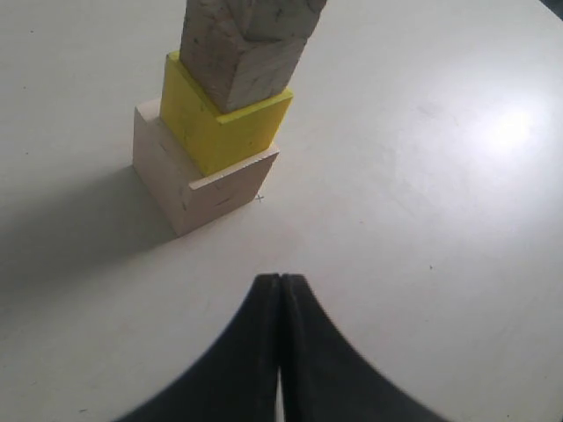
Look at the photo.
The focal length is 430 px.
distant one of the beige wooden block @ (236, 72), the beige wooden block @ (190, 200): the beige wooden block @ (190, 200)
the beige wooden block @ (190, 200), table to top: 0.08 m
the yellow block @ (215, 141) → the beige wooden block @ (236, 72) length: 0.05 m
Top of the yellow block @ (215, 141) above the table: 0.14 m
